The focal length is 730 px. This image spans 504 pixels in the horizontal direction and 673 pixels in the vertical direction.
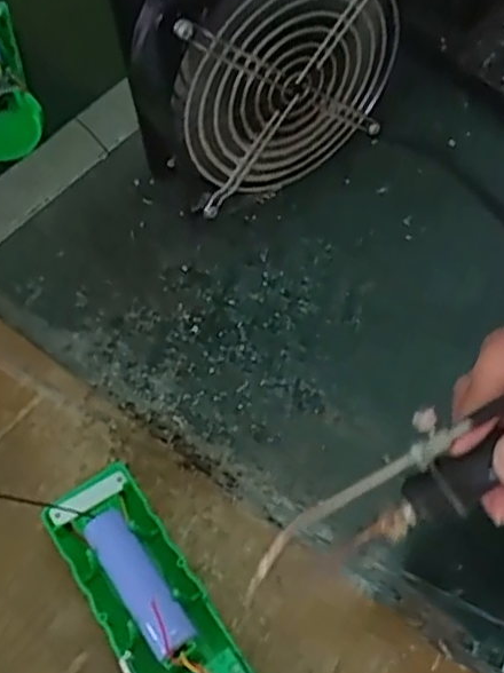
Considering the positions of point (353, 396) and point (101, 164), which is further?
point (101, 164)

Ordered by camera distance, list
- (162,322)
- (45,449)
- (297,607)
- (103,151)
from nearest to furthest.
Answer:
(297,607), (45,449), (162,322), (103,151)

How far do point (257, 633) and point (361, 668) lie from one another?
4.6 centimetres

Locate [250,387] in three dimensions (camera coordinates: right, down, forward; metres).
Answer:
(-0.001, 0.026, 0.378)

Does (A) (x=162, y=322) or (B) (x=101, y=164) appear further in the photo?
(B) (x=101, y=164)

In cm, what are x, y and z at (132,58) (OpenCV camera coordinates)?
(-5.7, -13.3, 34.9)

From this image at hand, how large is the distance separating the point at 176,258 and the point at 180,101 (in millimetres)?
99

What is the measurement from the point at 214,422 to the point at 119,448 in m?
0.05

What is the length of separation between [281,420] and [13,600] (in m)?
0.15

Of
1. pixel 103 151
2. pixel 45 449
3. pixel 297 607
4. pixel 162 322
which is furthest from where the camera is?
pixel 103 151

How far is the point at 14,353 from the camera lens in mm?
380

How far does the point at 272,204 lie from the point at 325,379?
0.12 metres

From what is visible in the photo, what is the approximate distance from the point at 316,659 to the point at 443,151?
0.968ft

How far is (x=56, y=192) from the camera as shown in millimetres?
433

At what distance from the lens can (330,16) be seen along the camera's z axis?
339 mm

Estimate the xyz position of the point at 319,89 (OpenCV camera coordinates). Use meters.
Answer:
(0.035, -0.129, 0.376)

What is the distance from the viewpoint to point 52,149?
440mm

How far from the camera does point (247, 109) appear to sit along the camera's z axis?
36.4 cm

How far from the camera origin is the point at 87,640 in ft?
1.02

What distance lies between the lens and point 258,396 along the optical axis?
374 millimetres

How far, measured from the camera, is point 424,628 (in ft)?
1.03

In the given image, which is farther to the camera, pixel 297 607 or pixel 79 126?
pixel 79 126

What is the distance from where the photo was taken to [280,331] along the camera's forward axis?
39.2 centimetres
